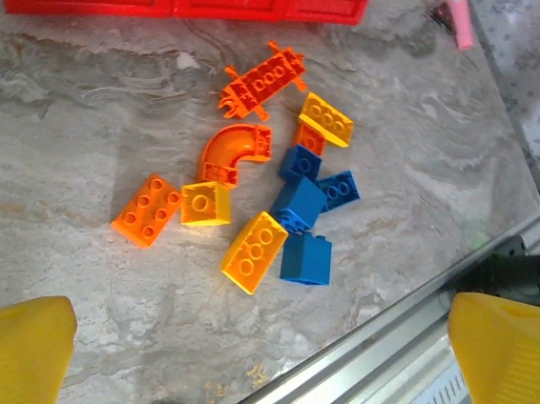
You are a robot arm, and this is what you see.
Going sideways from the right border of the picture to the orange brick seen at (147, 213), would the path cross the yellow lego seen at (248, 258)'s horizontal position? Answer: Yes.
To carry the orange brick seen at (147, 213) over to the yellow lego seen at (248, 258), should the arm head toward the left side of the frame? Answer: No.
